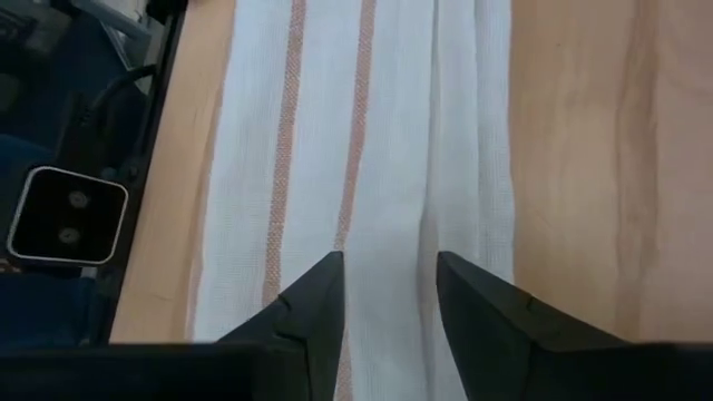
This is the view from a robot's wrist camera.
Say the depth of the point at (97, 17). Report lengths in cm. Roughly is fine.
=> Approx. 90 centimetres.
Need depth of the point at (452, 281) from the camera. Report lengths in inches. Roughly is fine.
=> Approx. 4 inches.
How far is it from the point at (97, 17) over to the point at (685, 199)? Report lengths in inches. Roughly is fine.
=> Approx. 47 inches.
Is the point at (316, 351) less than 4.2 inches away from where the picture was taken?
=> Yes.
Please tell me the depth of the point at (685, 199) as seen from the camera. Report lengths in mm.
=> Approx. 98 millimetres.
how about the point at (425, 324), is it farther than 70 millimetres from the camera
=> Yes.
